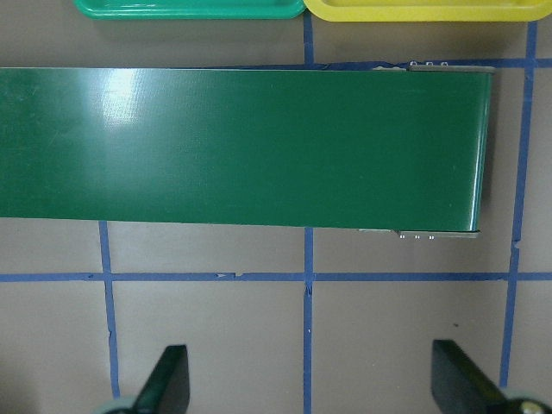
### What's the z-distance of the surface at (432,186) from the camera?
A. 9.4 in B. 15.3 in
B

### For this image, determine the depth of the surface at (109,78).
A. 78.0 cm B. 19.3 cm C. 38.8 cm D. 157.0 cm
C

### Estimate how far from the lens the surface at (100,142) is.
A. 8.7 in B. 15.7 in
B

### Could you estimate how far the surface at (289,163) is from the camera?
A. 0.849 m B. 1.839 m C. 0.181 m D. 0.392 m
D

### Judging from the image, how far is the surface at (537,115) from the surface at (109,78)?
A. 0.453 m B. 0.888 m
A

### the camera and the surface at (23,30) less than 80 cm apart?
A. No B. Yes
B

